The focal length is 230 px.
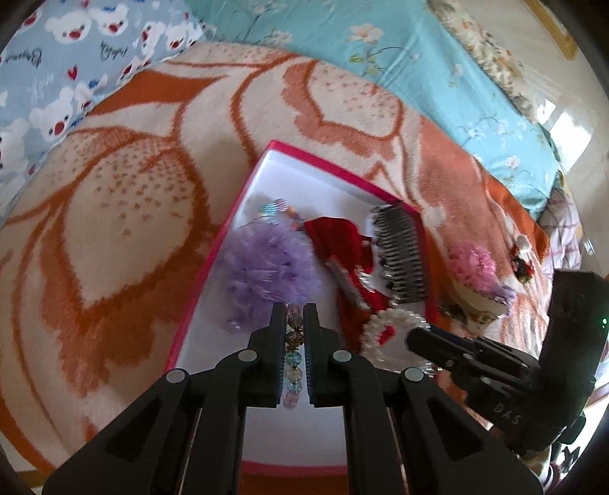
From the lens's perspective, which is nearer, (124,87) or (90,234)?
(90,234)

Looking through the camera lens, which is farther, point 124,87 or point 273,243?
point 124,87

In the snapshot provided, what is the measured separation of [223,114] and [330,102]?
201 mm

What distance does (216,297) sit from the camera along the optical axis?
0.15m

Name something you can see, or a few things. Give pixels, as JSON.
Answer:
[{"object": "beaded bracelet", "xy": [294, 361]}]

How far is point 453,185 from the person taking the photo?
0.40 metres

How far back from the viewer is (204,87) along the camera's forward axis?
0.948 ft

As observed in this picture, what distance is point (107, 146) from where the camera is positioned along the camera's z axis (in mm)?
190

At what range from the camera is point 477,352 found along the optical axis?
0.13 meters

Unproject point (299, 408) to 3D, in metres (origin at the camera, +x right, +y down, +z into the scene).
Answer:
(0.005, 0.112, 0.139)

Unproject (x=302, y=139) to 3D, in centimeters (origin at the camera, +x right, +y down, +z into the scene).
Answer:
(1.4, -15.1, 29.9)

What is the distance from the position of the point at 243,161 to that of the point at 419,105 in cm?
44.6

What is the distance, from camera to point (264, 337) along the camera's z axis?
0.09 m

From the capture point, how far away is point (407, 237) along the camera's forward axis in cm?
23.8

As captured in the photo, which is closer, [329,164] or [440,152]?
[329,164]

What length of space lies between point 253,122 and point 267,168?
101mm

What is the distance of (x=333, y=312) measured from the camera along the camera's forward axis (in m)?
0.19
